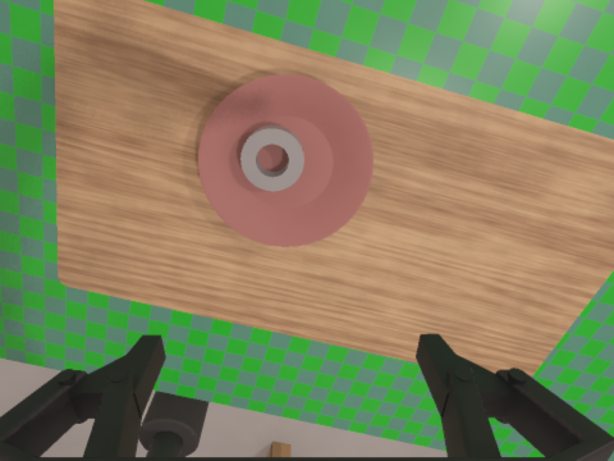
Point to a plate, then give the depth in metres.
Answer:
(324,172), 0.368 metres

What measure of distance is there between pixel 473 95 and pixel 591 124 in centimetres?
12.2

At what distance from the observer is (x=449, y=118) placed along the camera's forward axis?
0.355m

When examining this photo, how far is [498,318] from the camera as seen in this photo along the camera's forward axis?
1.512 feet

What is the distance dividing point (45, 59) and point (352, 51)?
0.283m

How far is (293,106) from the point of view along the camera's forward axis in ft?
1.102

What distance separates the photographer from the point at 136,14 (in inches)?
12.02

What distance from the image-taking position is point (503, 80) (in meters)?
0.343

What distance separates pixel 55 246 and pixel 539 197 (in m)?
0.539

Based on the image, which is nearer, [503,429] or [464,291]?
[464,291]

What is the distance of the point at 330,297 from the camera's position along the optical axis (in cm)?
44.0

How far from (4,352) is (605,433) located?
2.047 ft

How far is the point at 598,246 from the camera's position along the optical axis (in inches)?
16.58

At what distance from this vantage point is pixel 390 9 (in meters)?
0.314

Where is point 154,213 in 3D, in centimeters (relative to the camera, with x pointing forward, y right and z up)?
(38.5, -16.9, 1.9)

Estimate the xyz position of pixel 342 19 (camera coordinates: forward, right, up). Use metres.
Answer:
(0.316, 0.030, 0.184)
